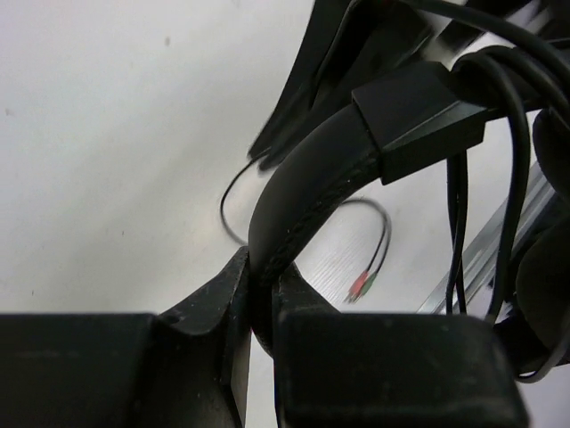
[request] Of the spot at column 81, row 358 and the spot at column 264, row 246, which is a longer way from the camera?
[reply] the spot at column 264, row 246
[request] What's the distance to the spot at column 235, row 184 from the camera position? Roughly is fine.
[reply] approx. 44 cm
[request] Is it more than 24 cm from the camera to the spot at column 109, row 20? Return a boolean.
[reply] true
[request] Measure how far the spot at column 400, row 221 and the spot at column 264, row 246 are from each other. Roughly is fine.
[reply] approx. 40 cm
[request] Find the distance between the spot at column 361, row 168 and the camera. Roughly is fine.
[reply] approx. 8 cm
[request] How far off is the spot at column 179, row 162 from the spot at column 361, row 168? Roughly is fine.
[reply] approx. 38 cm
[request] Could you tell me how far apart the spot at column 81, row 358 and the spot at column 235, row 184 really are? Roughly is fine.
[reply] approx. 41 cm
